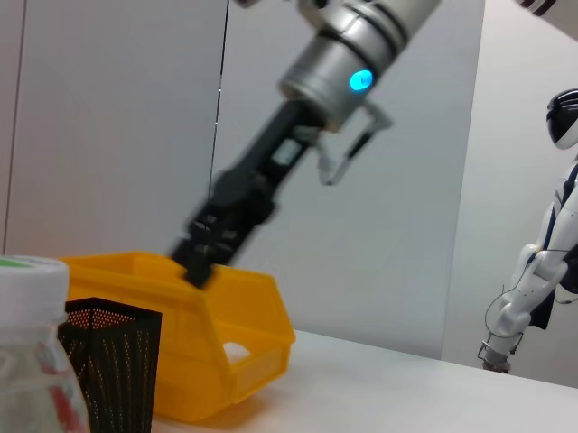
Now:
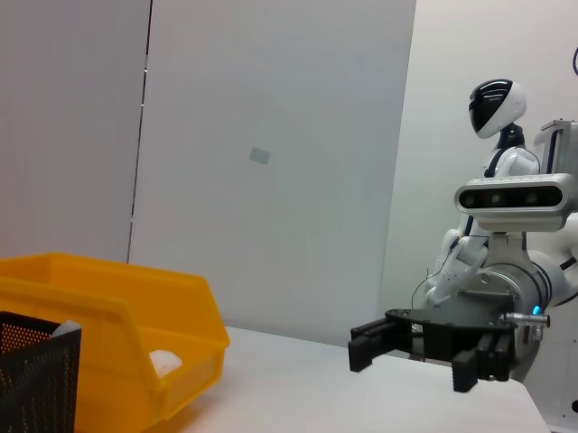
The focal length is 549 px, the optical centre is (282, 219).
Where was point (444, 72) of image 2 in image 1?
[520, 82]
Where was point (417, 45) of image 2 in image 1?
[491, 56]
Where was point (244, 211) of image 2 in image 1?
[311, 218]
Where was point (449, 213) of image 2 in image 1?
[527, 226]
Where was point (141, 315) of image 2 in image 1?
[214, 310]
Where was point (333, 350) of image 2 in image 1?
[399, 356]
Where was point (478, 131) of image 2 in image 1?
[556, 141]
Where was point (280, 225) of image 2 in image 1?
[346, 232]
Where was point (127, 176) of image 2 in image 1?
[202, 184]
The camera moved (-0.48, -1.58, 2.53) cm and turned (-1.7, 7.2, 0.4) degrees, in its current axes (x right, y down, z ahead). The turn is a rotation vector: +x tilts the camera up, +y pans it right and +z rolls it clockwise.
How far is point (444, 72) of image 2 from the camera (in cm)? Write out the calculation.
In image 1: (520, 82)
Lens distortion: small
With the camera's turn undone = (520, 82) rotated by (1.7, -7.2, -0.4) degrees = (442, 70)
Shift in x = 442 - 444 = -2 px, too small to triangulate
Depth ~ 221.5 cm
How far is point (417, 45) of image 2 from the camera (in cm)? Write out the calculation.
In image 1: (491, 56)
Lens distortion: small
With the camera's turn undone = (491, 56) rotated by (1.7, -7.2, -0.4) degrees = (416, 44)
Shift in x = 416 - 417 = -1 px, too small to triangulate
Depth ~ 223.2 cm
